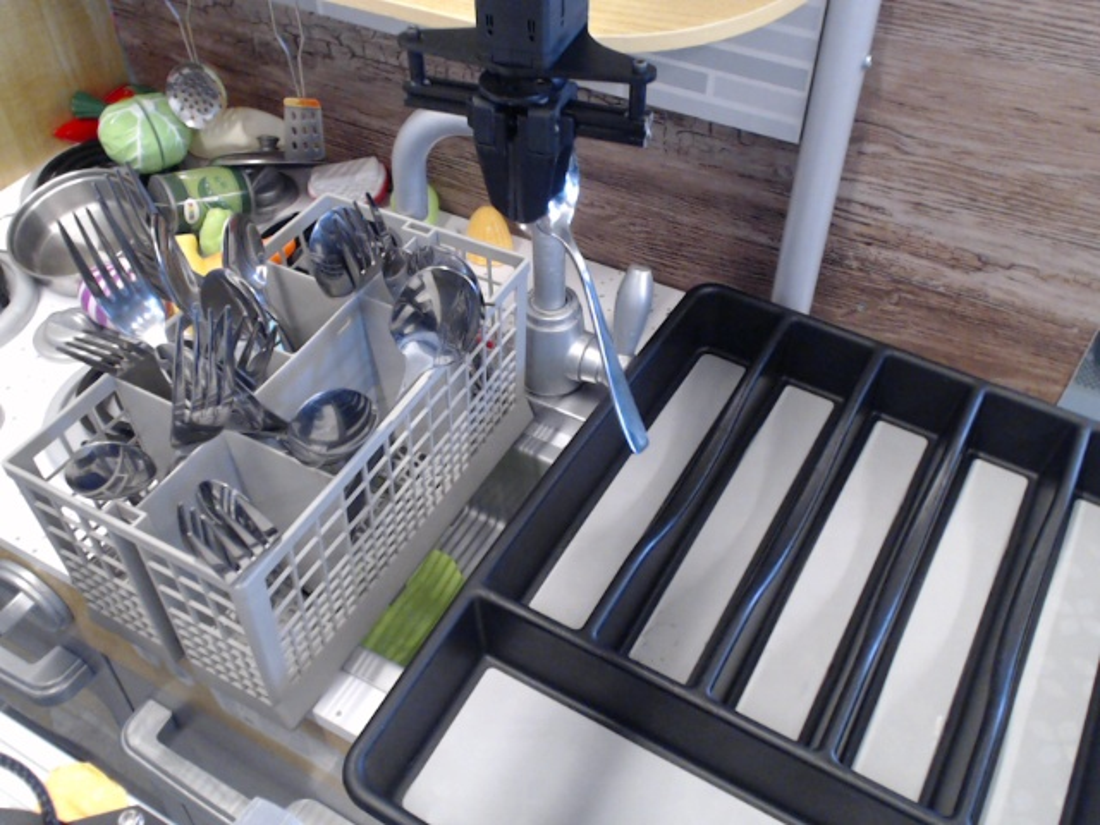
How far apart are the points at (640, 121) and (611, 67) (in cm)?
2.2
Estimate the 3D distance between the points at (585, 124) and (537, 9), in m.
0.048
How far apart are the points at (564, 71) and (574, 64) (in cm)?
0.7
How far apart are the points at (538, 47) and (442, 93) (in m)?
0.052
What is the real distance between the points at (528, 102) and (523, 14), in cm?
3.8
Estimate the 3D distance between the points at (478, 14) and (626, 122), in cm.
6.7
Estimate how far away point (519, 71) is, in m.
0.387
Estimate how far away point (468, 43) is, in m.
0.403
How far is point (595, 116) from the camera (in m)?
0.397
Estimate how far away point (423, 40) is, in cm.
40.6
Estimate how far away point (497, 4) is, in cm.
37.6
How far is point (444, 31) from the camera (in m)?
0.412
